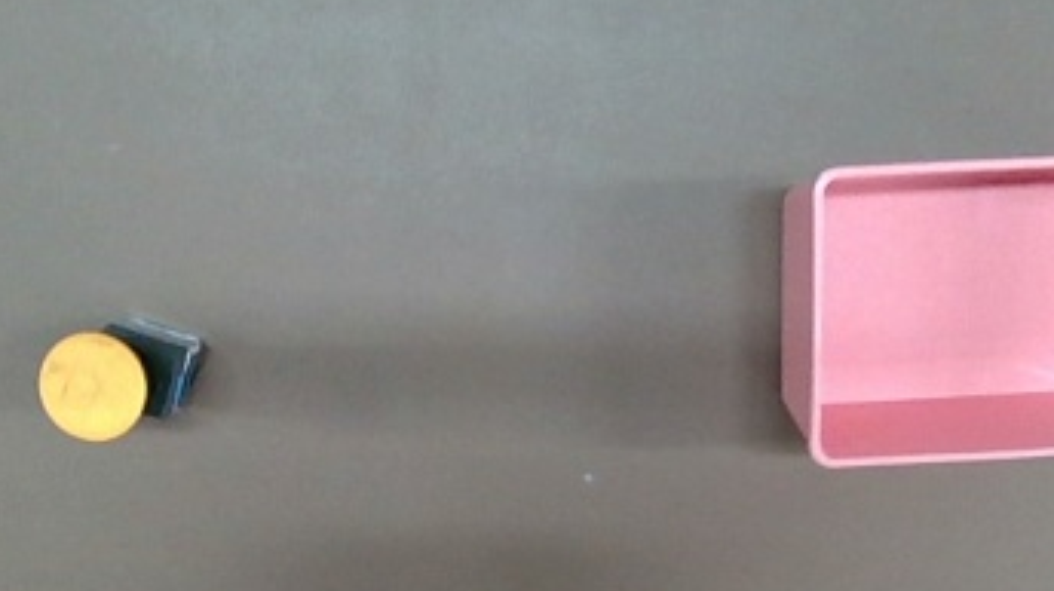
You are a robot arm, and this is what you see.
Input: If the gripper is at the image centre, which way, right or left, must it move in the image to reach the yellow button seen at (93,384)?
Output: left
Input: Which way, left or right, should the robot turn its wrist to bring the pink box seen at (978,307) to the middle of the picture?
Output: right
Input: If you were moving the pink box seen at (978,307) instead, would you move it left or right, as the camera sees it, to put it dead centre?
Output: left
